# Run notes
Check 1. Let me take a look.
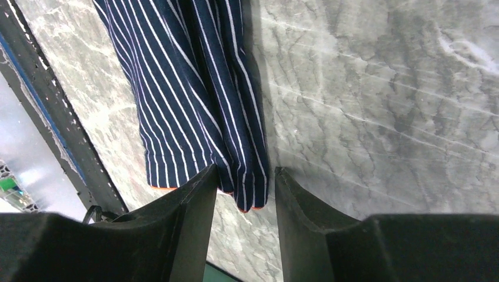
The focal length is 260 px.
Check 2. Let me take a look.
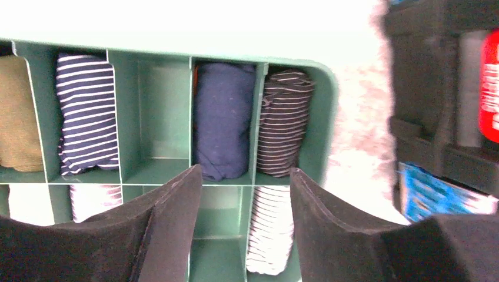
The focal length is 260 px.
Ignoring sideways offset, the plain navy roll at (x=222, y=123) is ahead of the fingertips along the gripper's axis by 7.9 cm.
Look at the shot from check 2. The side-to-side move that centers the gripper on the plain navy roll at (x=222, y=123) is 2.3 cm to the left.
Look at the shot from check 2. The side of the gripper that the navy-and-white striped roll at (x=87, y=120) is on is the left.
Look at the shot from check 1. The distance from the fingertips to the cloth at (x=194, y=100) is 5.1 cm.
